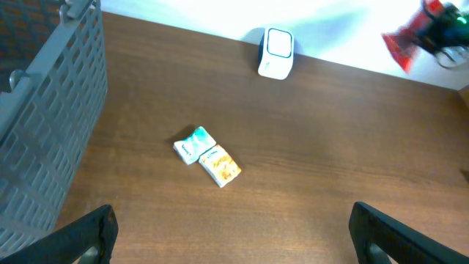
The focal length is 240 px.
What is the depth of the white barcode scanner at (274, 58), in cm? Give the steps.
Real size ≈ 13.9 cm
Edge pixels: (273, 78), (278, 28)
Size in the image = √((278 - 273)² + (78 - 28)²) = 50 px
Distance from the camera = focal length × real size / size in the image = 240 × 13.9 / 50 = 66.7 cm
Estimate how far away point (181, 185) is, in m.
0.47
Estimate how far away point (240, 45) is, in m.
0.73
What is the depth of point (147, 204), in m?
0.44
